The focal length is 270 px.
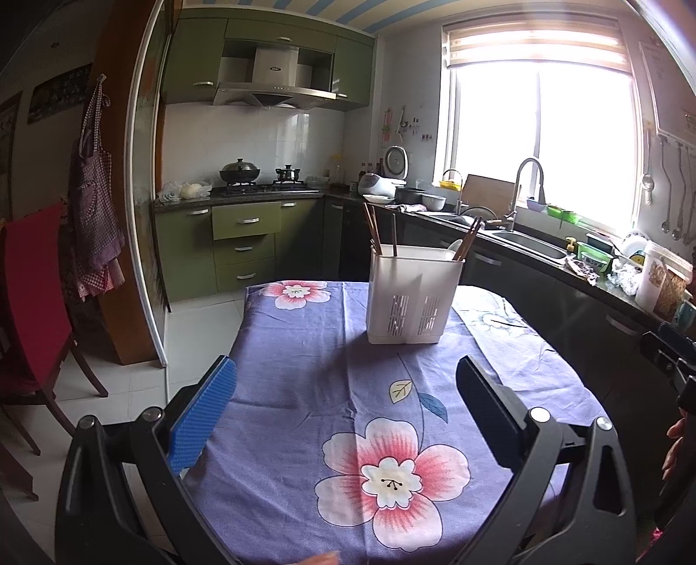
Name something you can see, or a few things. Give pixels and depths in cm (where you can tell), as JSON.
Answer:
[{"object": "white spoon", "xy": [455, 247]}, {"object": "red chair", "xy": [33, 304]}, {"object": "white slotted utensil holder", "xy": [411, 296], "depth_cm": 40.7}, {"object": "purple floral tablecloth", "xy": [305, 383], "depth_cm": 35.3}, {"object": "stove", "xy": [257, 187]}]

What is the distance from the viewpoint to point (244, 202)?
164.5cm

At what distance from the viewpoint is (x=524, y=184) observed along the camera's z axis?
1274 mm

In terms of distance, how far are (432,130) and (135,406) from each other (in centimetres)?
254.3

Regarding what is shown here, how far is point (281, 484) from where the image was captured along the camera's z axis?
0.686ft

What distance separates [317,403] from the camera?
1.052ft

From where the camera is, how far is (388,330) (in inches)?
17.14

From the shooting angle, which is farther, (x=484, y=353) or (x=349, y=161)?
(x=349, y=161)

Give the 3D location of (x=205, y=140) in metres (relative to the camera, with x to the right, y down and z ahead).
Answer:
(-1.177, -1.217, 1.786)

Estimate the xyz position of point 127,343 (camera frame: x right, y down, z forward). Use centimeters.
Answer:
(-122.9, 33.1, 110.7)

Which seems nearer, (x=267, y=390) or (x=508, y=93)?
(x=267, y=390)

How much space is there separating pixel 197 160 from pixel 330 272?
1.503m

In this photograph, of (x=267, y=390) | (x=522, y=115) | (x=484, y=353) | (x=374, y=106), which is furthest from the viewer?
(x=374, y=106)

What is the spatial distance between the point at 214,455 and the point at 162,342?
4.575 feet

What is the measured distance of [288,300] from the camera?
22.36 inches

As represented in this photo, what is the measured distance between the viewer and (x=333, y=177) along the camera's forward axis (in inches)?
99.54

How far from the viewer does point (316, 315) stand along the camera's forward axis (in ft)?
1.721

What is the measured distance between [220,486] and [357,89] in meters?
2.605
